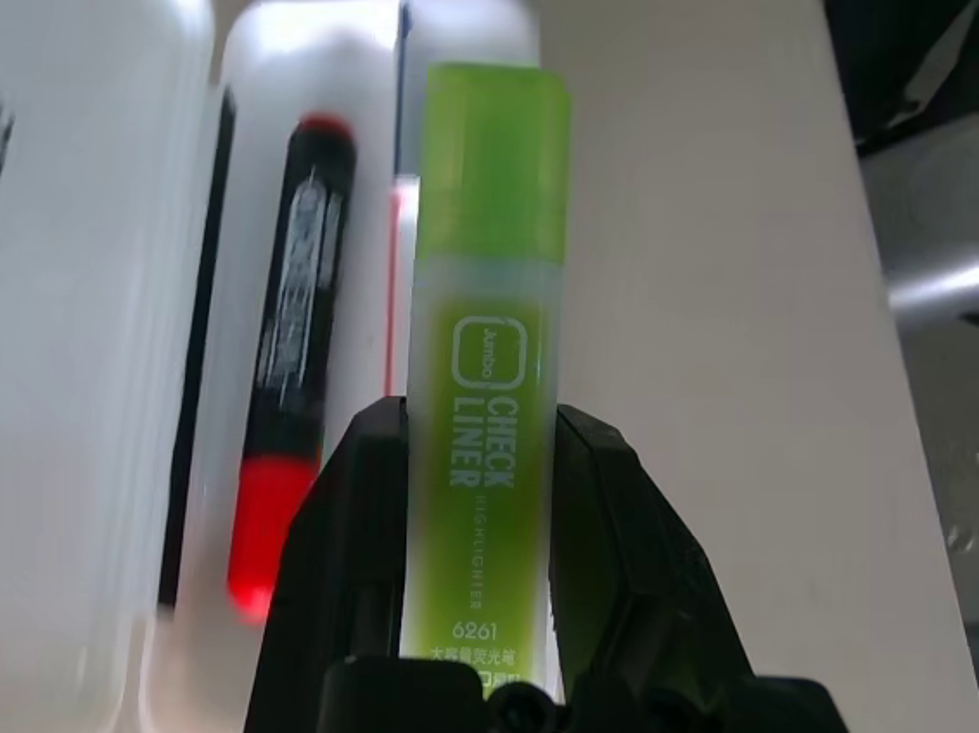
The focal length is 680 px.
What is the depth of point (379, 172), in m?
0.183
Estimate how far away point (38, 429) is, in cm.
13.3
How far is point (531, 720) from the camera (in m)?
0.062
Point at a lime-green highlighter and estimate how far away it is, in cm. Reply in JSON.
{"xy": [490, 241], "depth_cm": 10.3}
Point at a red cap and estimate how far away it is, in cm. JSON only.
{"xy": [275, 483], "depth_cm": 14.8}
